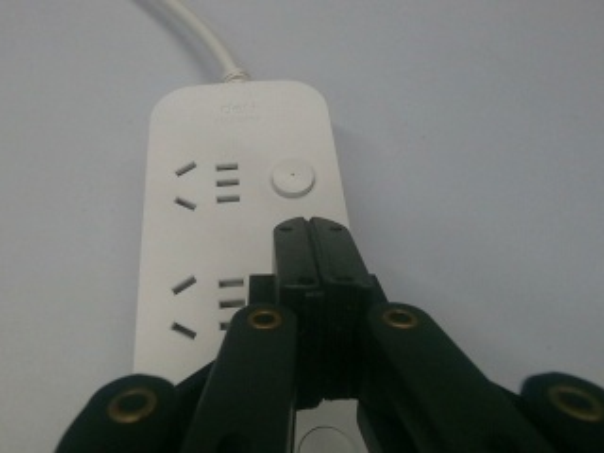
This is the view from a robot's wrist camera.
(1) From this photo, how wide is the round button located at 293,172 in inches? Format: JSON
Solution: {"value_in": 0.5}
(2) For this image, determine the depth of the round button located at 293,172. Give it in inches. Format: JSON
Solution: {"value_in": 5.4}
